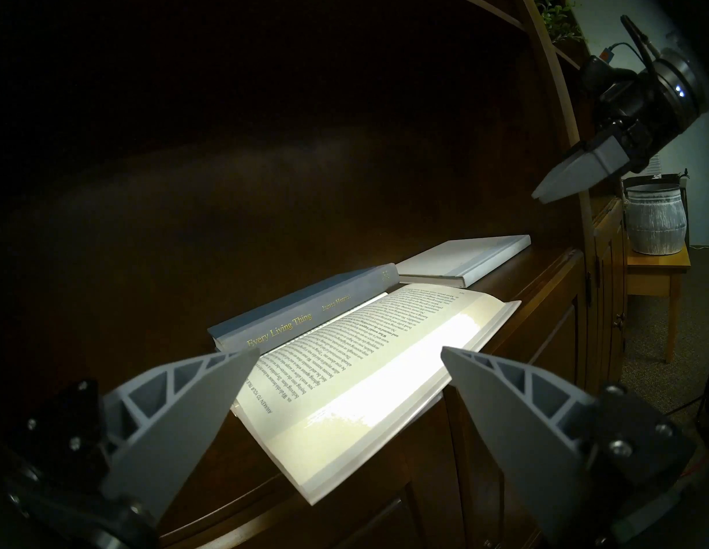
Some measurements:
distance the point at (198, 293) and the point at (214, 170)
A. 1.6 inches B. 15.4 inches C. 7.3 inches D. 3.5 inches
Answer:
C
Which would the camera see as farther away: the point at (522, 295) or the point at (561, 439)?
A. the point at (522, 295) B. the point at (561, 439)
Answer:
A
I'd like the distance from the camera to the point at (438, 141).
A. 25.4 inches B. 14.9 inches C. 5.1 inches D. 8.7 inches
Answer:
A
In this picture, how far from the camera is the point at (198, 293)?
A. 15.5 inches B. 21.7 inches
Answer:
A
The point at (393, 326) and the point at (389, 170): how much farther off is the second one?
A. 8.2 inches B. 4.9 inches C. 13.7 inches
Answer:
C
